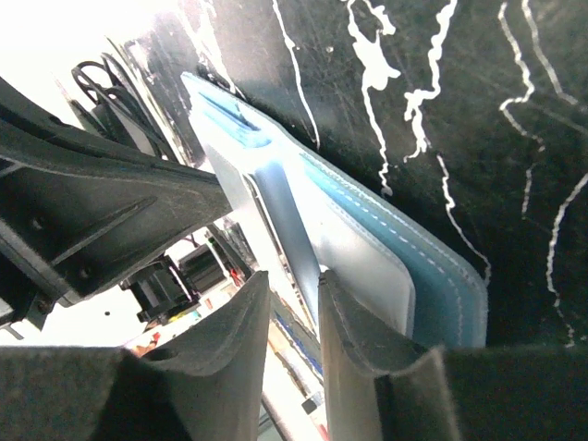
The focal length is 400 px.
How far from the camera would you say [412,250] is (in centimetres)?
8.4

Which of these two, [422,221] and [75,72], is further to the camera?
[75,72]

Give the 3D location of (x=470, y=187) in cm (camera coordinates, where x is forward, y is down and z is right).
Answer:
(6.6, -0.5, 2.9)

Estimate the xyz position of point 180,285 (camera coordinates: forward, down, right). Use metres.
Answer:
(0.541, 0.087, -0.153)

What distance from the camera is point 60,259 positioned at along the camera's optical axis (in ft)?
0.54

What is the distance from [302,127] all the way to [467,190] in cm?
5.5

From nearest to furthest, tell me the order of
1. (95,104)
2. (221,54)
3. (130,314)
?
(221,54)
(95,104)
(130,314)

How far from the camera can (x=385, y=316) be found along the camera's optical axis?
109 millimetres

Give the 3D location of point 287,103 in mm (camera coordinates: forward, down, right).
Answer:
(110, -32, -2)

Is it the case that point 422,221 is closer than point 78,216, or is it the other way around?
point 422,221

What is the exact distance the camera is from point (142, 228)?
182 mm

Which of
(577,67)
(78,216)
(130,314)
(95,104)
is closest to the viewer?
(577,67)

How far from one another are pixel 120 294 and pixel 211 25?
1.472 feet

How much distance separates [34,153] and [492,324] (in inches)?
6.18

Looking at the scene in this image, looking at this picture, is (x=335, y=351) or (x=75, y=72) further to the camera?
(x=75, y=72)

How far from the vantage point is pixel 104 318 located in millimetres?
495

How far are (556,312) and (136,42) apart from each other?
0.919ft

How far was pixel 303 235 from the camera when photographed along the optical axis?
0.14 m

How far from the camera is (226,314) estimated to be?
9.9 cm

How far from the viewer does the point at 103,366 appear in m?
0.03

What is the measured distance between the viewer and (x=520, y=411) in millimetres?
29

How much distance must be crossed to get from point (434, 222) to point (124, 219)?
137mm
